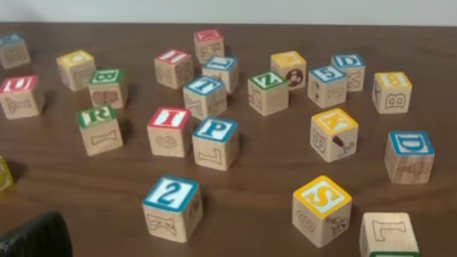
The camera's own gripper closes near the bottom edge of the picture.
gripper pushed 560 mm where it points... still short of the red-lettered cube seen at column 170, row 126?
No
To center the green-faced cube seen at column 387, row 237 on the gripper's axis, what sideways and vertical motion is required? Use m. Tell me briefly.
Shift 0.063 m to the right and 0.117 m down.
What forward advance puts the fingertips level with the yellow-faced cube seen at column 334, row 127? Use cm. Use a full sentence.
Measured along the approach axis, the fingertips are short of the yellow-faced cube seen at column 334, row 127 by 23.5 cm.
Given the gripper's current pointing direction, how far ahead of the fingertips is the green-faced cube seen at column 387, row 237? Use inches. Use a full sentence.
Depth-wise, along the approach, the green-faced cube seen at column 387, row 237 lies in front of the fingers by 5.0 in.
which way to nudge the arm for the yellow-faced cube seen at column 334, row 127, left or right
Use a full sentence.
To center on the yellow-faced cube seen at column 334, row 127, the arm must translate right.
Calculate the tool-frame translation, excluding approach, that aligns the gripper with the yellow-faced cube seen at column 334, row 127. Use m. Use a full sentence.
The gripper should go 0.041 m to the right and 0.102 m down.
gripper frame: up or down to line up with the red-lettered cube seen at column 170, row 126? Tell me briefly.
Go down.
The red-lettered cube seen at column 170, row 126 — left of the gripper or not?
Yes
